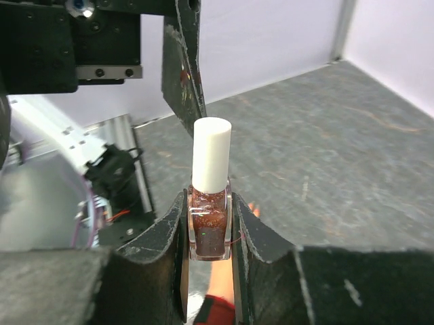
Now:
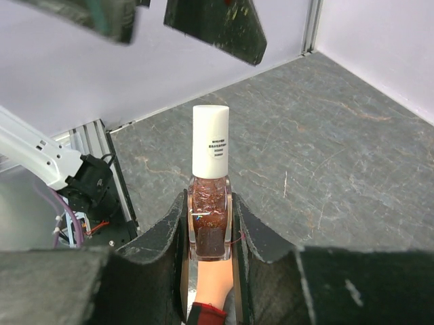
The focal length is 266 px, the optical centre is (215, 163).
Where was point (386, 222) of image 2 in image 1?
[409, 234]
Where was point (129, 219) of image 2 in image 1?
[149, 210]
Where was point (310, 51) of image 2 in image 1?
[338, 59]
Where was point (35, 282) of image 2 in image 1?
on the gripper
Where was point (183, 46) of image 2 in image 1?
[212, 48]
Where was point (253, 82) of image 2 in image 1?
[279, 87]
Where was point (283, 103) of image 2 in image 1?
[307, 109]
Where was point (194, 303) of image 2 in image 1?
[207, 296]
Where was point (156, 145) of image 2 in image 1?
[179, 141]
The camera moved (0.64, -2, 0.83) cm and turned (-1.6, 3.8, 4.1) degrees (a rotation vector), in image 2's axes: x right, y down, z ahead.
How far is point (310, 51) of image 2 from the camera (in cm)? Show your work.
Match in image 1: (338, 59)
Lens distortion: small
Corrected for the turn = (338, 59) rotated by (1.6, -3.8, -4.1) degrees = (311, 45)
Disparity in y = 45 − 51 = -6 px, too small to triangulate
Depth ≈ 91.0 cm
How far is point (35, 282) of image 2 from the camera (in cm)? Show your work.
Match in image 1: it moves with the camera, so can't triangulate
Depth ≈ 3.0 cm
